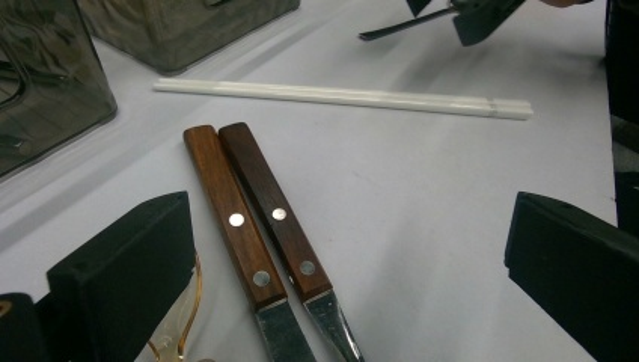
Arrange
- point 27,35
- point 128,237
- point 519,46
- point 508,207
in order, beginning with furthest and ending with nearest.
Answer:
point 519,46 → point 508,207 → point 27,35 → point 128,237

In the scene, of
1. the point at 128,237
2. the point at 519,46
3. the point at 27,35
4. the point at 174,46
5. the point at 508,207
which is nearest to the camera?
the point at 128,237

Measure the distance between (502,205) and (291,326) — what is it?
0.128 m

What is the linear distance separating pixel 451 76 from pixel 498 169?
0.310 feet

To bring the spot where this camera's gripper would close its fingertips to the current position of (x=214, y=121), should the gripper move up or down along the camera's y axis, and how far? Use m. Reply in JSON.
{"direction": "up", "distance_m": 0.042}

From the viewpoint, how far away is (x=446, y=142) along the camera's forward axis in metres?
0.201

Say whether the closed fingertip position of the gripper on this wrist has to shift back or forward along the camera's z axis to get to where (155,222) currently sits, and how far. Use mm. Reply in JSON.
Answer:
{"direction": "back", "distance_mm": 43}

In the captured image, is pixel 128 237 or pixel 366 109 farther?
pixel 366 109

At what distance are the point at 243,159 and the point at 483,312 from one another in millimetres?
125

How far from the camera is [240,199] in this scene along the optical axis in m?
0.142

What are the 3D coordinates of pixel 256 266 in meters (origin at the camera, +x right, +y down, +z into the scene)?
(-0.024, 0.032, 0.125)

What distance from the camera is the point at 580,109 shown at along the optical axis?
24.5 cm

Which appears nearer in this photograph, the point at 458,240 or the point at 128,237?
the point at 128,237

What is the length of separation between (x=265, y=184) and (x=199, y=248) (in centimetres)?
3.9

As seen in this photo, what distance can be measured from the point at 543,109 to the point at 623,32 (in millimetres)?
147

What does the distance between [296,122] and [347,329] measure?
0.118 metres

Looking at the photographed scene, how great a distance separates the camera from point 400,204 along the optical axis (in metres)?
0.166

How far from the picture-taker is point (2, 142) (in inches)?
5.37

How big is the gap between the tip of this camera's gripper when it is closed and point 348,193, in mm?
53

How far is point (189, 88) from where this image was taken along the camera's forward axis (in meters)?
0.197

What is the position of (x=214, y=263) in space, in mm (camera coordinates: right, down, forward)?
(-43, 34, 134)

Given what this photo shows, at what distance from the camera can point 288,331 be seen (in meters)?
0.115

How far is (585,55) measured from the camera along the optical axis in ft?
1.007

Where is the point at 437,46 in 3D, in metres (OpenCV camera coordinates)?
(0.101, -0.115, 0.278)

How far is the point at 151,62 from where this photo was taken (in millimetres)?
202

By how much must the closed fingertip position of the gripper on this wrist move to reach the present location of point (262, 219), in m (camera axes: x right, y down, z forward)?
(-0.034, 0.009, 0.030)

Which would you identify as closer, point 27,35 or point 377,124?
point 27,35
